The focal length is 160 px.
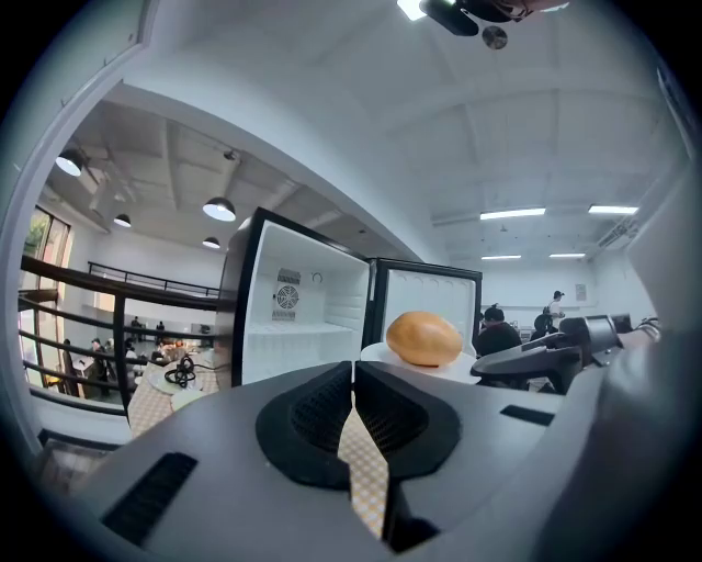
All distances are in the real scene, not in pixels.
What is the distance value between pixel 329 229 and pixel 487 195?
3.713 m

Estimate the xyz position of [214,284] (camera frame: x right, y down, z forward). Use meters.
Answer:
(-4.144, 0.139, 4.211)

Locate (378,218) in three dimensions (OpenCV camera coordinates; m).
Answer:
(0.363, -0.795, 2.056)

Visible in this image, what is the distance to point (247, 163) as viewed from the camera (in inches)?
87.30

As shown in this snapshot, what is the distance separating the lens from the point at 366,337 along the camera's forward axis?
1.761 feet

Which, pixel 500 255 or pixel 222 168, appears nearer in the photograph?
pixel 222 168

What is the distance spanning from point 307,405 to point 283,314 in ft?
1.752

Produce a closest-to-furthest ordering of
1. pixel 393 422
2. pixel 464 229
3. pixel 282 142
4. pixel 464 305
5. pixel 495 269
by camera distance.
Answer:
1. pixel 393 422
2. pixel 464 305
3. pixel 282 142
4. pixel 464 229
5. pixel 495 269

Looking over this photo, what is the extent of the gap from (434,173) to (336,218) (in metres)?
2.236

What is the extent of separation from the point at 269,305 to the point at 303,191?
3.145 m

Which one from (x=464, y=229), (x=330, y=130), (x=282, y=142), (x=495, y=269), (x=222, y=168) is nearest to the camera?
(x=282, y=142)

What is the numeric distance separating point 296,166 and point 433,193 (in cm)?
305.8

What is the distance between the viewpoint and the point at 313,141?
4.200 ft

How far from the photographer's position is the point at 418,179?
2854 millimetres

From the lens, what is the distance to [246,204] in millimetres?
3403

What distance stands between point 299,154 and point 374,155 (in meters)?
1.368

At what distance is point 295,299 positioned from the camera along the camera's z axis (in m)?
0.589

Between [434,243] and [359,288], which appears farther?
[434,243]

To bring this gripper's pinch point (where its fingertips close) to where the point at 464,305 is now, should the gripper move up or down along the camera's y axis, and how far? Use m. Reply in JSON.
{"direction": "down", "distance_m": 0.038}

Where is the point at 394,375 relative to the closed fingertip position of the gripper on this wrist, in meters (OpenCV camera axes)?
(0.017, 0.002, -0.024)

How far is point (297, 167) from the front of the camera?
4.043 feet

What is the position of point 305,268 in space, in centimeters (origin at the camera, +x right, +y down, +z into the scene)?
(-17.5, -4.6, 62.4)

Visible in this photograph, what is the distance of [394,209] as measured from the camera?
2.408 m

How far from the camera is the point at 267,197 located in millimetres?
3155

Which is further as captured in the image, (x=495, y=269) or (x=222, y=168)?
(x=495, y=269)

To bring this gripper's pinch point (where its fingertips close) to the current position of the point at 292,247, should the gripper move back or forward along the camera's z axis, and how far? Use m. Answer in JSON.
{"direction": "forward", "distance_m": 0.327}

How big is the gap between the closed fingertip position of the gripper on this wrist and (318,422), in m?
0.052
